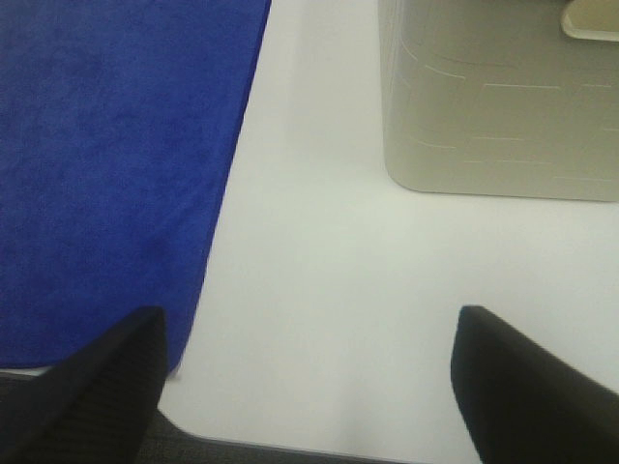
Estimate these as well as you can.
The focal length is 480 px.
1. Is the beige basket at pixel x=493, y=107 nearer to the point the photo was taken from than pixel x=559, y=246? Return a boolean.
True
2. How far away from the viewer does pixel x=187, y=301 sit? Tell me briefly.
About 340 mm.
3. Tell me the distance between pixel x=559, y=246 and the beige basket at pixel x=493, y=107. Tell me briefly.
approx 140 mm
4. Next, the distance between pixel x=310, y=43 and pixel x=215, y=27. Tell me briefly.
About 100 mm.
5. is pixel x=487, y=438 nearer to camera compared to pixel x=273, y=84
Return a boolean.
True
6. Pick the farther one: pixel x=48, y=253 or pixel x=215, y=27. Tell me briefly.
Looks like pixel x=215, y=27.
